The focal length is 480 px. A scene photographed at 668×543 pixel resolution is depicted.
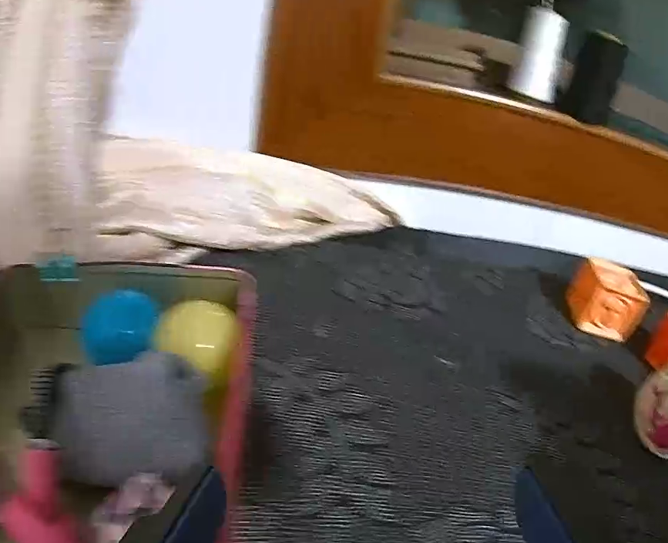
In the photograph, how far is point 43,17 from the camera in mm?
211

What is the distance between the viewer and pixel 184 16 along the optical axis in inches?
16.11

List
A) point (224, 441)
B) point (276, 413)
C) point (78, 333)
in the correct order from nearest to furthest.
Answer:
point (224, 441), point (276, 413), point (78, 333)

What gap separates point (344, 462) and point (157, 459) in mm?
105

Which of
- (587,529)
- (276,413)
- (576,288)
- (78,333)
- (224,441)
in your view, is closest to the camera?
(587,529)

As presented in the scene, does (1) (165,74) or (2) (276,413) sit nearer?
(2) (276,413)

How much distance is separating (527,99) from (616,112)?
17.8 centimetres

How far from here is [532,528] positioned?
3.45 inches

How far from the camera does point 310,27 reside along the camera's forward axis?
0.413m

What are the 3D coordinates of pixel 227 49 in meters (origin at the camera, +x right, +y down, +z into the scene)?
(-0.107, -0.223, 0.429)

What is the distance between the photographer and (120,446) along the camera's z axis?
0.594 ft

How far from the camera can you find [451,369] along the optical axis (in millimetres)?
320

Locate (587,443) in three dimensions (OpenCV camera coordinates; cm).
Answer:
(16.9, 11.0, 26.9)

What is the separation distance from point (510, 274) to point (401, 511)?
284 mm

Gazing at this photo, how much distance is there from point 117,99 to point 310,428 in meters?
0.397

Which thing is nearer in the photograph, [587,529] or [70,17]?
[587,529]

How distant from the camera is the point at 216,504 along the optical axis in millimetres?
98

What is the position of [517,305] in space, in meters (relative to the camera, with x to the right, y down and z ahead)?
(0.163, 0.027, 0.399)

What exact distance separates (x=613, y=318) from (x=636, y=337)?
0.051 m

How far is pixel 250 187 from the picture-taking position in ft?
1.374

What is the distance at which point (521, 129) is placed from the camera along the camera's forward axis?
462 millimetres

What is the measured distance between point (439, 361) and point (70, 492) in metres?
0.252

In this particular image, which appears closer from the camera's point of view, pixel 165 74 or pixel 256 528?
pixel 256 528
